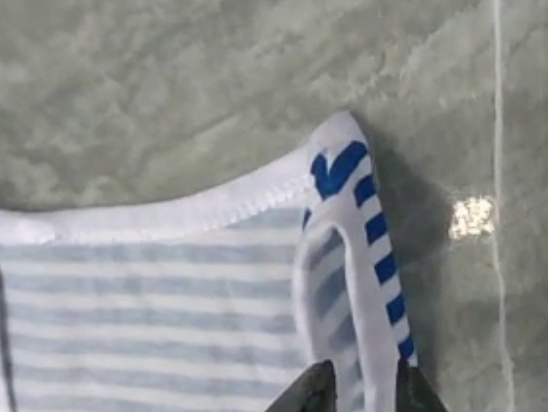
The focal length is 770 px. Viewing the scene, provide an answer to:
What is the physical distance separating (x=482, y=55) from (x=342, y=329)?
7.4cm

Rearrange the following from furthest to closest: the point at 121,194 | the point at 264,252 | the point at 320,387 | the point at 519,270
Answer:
the point at 121,194 > the point at 264,252 > the point at 519,270 > the point at 320,387

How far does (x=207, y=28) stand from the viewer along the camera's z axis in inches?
8.52

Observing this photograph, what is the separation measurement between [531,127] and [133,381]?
0.451 ft

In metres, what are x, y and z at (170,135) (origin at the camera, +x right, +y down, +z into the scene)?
(-0.028, -0.019, 0.224)

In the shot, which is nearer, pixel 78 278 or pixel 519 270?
pixel 519 270

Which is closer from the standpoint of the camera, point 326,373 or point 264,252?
point 326,373

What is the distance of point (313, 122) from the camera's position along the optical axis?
203mm

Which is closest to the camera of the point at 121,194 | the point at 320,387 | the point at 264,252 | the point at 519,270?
the point at 320,387

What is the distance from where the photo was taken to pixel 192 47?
219 millimetres

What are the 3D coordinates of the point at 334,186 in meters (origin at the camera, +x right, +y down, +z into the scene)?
(0.015, -0.005, 0.185)

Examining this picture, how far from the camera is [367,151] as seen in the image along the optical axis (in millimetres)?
191

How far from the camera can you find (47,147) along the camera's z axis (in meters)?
0.24

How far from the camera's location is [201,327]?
222mm

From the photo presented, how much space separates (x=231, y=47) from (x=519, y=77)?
78mm

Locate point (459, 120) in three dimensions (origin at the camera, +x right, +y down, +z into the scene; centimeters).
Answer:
(4.5, -2.1, 18.5)

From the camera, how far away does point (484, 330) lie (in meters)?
0.18

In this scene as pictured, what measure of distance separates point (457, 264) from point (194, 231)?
76 mm

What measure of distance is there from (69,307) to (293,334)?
2.99 inches

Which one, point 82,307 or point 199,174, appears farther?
point 82,307

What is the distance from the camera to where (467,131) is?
0.18m

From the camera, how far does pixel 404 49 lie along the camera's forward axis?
0.19m

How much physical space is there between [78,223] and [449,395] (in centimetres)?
12.1
